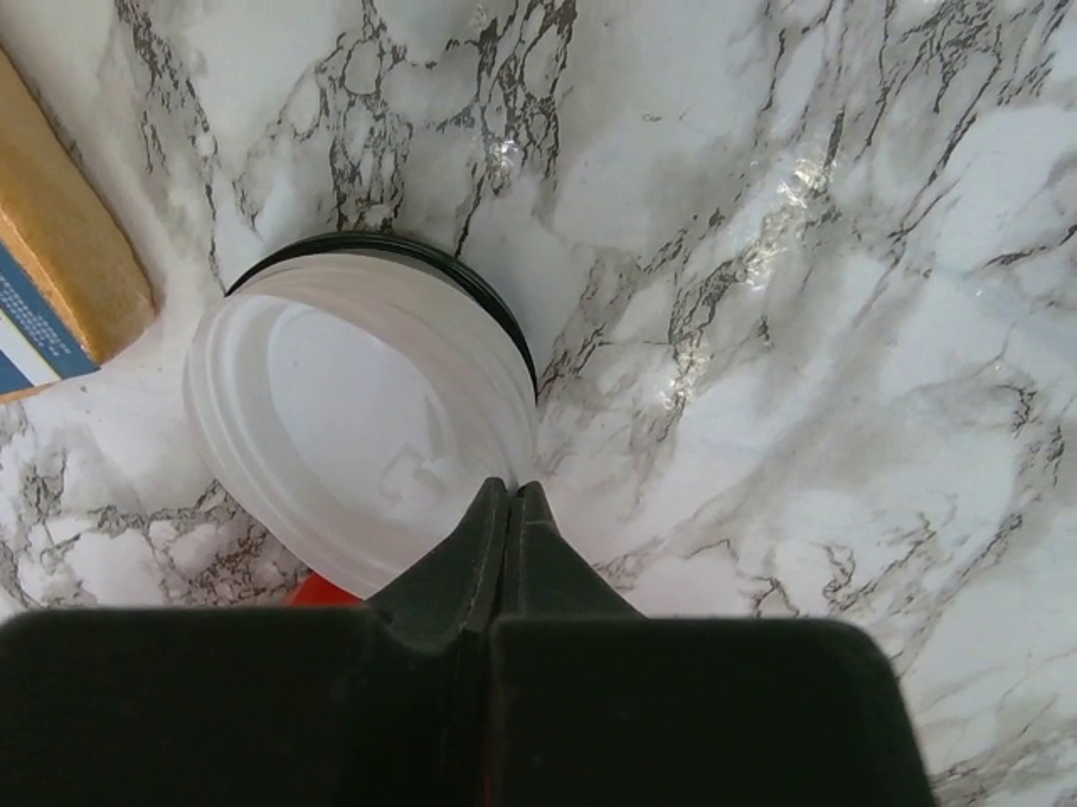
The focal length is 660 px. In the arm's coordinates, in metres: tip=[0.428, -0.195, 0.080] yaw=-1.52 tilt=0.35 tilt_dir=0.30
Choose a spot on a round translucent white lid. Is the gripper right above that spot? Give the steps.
Round translucent white lid: at (362, 422)
Going straight down, the gripper lands at: (540, 374)
Gap right in the picture ≈ -0.043 m
Gap up in the picture ≈ 0.003 m
Picture right, in the arm's axes = (cos(yaw), sin(yaw)) = (cos(-1.52), sin(-1.52)) = (0.051, -0.999)
Picture up, in the arm's axes = (-sin(yaw), cos(yaw)) = (0.999, 0.051)
Move = gap right × picture right + gap up × picture up = -0.043 × (0.051, -0.999) + 0.003 × (0.999, 0.051) = (0.001, 0.043) m
Target = tip + move = (0.428, -0.195) + (0.001, 0.043) = (0.429, -0.152) m
Length of the move = √(0.001² + 0.043²) = 0.043 m
Lined up (within 0.02 m)? 0.043 ≥ 0.02, so no
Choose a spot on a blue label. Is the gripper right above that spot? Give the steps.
Blue label: at (41, 325)
Going straight down, the gripper lands at: (540, 374)
Gap right in the picture ≈ -0.126 m
Gap up in the picture ≈ 0.026 m
Picture right, in the arm's axes = (cos(yaw), sin(yaw)) = (cos(-1.52), sin(-1.52)) = (0.051, -0.999)
Picture up, in the arm's axes = (-sin(yaw), cos(yaw)) = (0.999, 0.051)
Move = gap right × picture right + gap up × picture up = -0.126 × (0.051, -0.999) + 0.026 × (0.999, 0.051) = (0.020, 0.127) m
Target = tip + move = (0.428, -0.195) + (0.020, 0.127) = (0.448, -0.068) m
Length of the move = √(0.020² + 0.127²) = 0.129 m
Lined up (within 0.02 m)? 0.129 ≥ 0.02, so no
